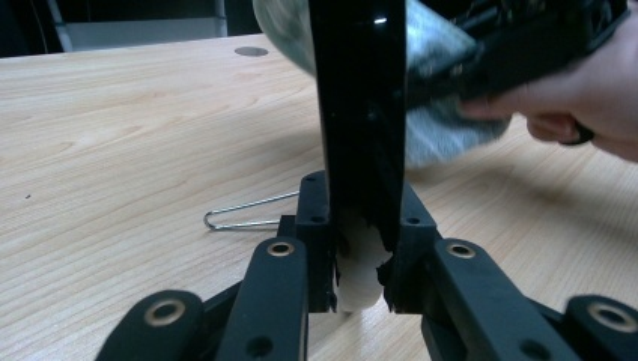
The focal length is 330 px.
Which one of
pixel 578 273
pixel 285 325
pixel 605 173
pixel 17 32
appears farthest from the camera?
pixel 17 32

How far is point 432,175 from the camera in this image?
26.0 cm

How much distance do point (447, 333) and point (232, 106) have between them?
0.300 metres

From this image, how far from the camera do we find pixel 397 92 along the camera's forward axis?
6.2 centimetres

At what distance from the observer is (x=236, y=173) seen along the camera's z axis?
0.775 ft

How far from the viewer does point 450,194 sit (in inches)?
9.49

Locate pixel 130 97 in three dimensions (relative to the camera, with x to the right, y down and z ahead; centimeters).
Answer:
(-18.6, -8.3, 32.2)

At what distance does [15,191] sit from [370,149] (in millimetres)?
237

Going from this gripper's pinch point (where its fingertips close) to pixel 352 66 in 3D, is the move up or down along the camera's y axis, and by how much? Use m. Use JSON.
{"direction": "up", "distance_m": 0.028}

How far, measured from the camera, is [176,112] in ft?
0.998

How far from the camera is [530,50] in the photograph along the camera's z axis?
17.0 centimetres

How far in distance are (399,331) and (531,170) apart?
21.4 centimetres

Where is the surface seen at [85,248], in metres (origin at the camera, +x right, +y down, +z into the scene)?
(-0.123, 0.036, 0.170)

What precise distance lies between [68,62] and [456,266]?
47.2cm

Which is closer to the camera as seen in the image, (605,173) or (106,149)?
(106,149)

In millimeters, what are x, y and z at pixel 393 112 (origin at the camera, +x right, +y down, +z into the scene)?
(15, -13, 64)

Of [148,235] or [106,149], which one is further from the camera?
[106,149]

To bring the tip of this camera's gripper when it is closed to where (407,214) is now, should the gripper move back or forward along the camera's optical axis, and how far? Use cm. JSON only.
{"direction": "back", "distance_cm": 3.0}

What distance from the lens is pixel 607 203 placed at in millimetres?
252

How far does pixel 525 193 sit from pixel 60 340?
299 mm

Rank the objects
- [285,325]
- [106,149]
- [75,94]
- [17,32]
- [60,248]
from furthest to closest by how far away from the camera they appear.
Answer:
1. [17,32]
2. [75,94]
3. [106,149]
4. [60,248]
5. [285,325]

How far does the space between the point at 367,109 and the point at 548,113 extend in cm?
19.9

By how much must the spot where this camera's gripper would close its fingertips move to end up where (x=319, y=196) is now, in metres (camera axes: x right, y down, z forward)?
(-0.010, -0.002, -0.019)

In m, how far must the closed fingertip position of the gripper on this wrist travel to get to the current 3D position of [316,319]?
0.071

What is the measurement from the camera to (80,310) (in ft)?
0.472

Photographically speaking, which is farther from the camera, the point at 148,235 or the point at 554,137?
the point at 554,137

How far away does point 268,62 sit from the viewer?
44.7 cm
